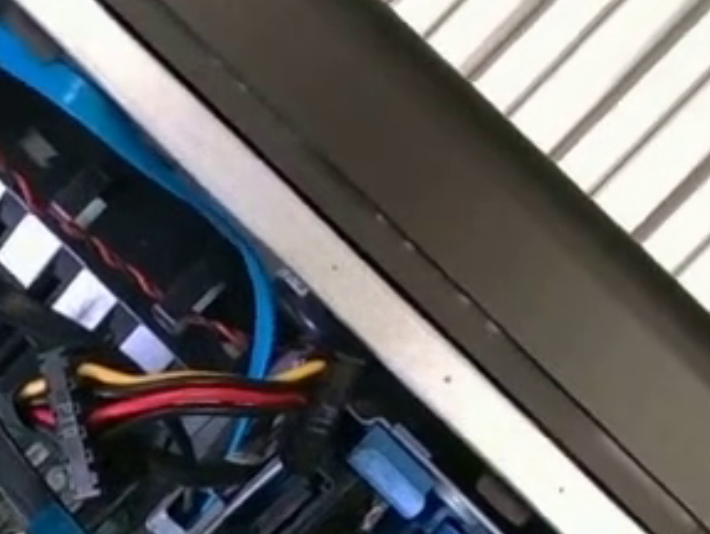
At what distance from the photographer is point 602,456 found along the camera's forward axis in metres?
0.179

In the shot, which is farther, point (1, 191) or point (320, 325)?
point (1, 191)

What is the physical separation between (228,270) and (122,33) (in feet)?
0.258

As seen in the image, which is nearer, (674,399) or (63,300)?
(674,399)

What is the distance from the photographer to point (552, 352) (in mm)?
178

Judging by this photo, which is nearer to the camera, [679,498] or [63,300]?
[679,498]

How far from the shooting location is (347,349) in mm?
199

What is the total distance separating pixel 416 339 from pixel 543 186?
0.036 m

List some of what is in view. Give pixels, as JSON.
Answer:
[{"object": "blue cable", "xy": [174, 179]}]

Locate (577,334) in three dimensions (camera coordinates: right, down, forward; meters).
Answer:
(0.039, 0.012, 0.178)

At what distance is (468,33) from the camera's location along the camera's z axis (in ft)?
1.185

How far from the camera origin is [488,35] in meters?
0.362

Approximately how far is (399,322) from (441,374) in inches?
0.47

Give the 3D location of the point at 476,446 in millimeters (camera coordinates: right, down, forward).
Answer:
(21, 32, 178)

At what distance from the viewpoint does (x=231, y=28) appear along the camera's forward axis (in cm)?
17.7

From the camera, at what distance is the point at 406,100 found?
179mm

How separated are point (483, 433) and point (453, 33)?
0.216 metres

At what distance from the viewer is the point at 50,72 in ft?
0.603
